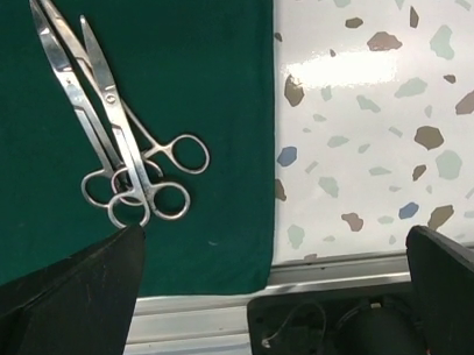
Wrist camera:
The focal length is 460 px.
The forward offset of the scissors at (66, 34) from the gripper's fingertips along the gripper's pointing direction is 14.9 cm.
Compared with the jaws, the scissors at (66, 34) are off to the left.
